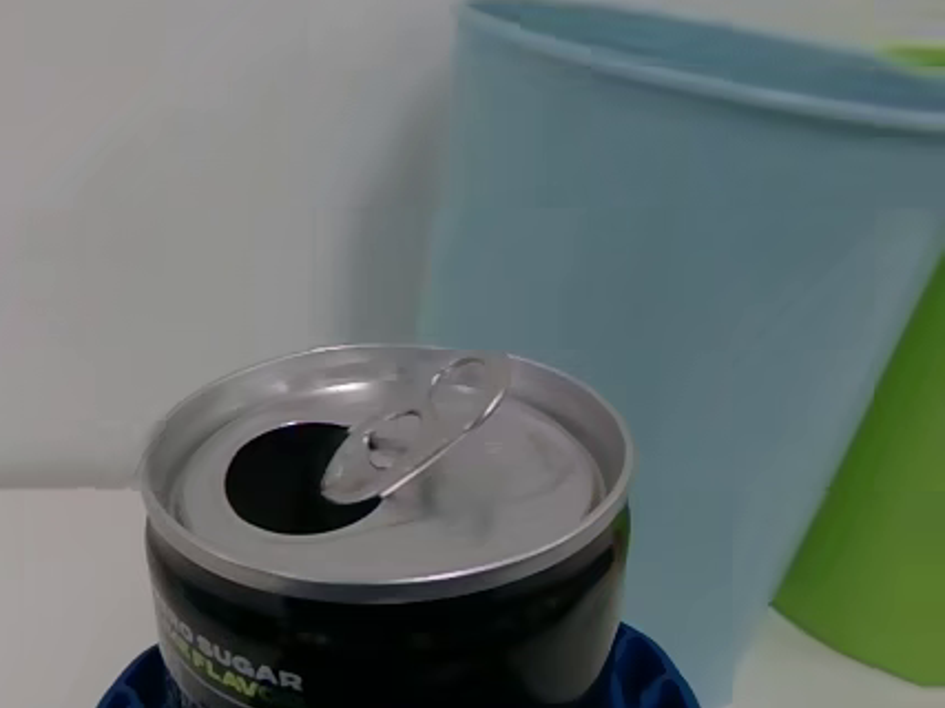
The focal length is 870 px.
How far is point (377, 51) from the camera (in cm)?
32.5
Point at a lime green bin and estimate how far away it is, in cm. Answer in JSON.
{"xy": [873, 567], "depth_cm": 34.0}
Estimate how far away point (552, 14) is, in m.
0.32
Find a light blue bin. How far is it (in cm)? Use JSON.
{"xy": [744, 257], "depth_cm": 21.3}
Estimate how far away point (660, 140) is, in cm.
20.5
